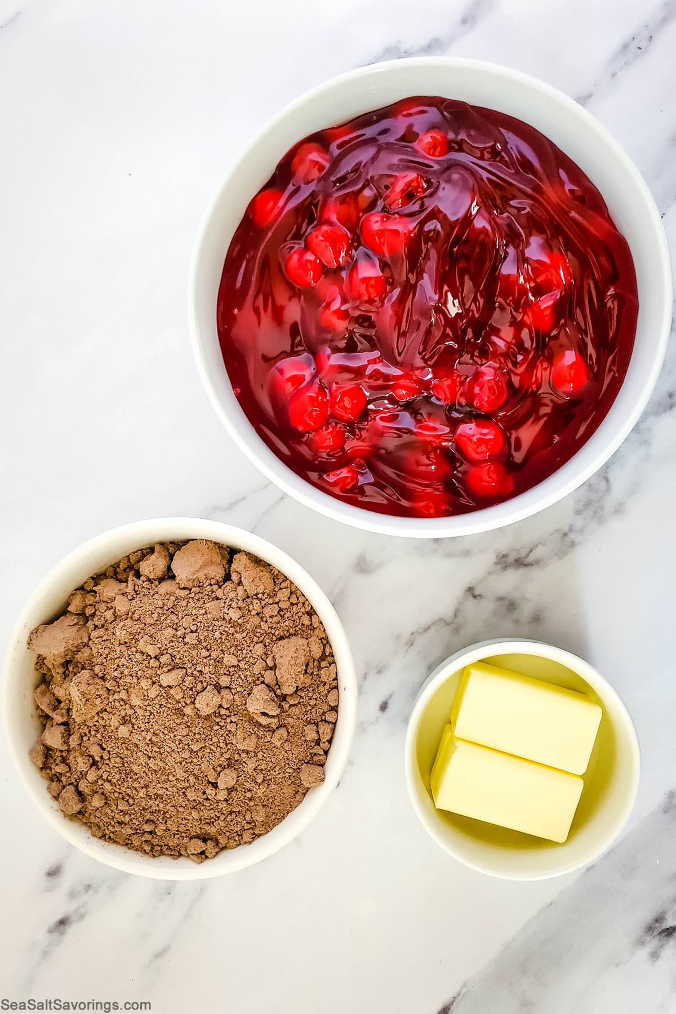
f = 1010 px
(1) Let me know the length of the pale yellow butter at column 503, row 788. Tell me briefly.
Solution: Estimated 6.3 cm.
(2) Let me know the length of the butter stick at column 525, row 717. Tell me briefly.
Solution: Estimated 6.0 cm.
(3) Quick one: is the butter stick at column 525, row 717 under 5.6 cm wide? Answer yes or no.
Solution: yes
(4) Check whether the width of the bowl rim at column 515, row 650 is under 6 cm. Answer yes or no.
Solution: no
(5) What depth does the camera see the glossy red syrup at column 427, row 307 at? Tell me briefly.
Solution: Close to 35.9 cm.
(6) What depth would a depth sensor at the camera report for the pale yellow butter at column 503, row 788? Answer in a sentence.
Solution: The camera is 42.6 cm from the pale yellow butter at column 503, row 788.
